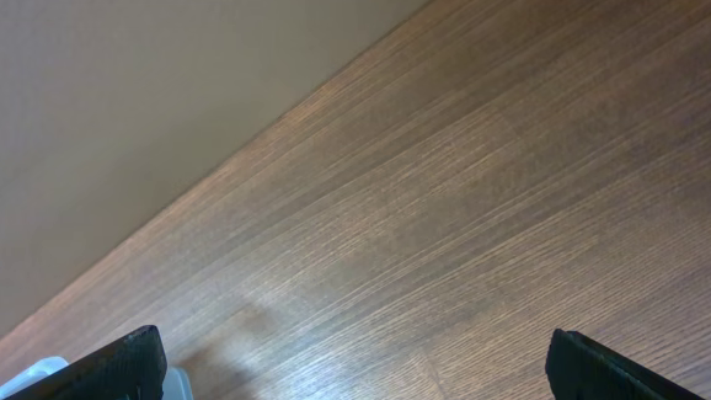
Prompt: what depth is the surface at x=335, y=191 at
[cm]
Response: 40.7

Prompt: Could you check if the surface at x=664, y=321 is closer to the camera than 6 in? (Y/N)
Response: N

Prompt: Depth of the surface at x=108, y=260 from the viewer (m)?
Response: 0.507

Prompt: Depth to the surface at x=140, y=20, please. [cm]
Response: 29.8

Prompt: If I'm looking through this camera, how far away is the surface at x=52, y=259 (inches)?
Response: 18.5

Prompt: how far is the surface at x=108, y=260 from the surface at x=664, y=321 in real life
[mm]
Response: 580

